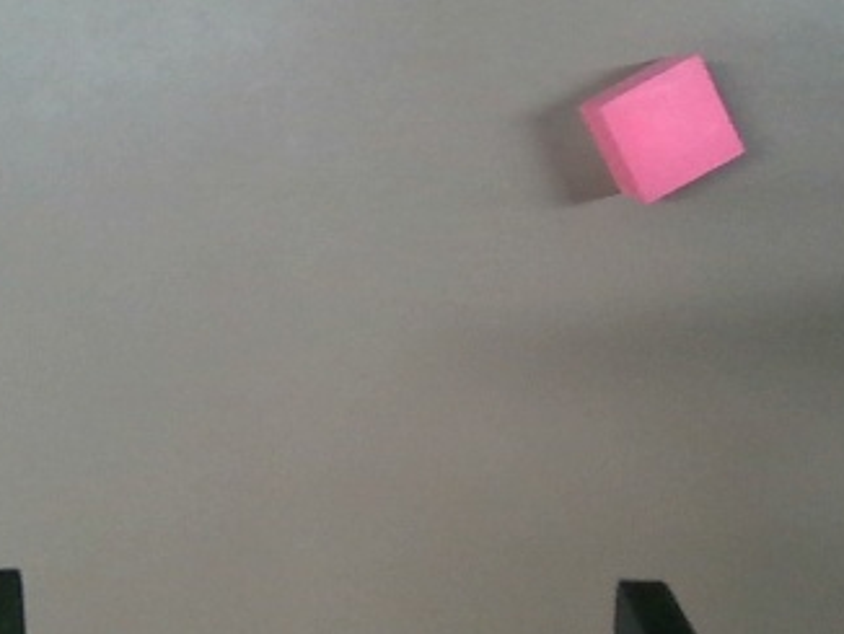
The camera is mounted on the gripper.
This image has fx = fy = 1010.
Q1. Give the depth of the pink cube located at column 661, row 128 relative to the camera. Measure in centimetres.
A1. 53.3 centimetres

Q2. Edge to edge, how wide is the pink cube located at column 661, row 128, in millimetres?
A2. 67 millimetres

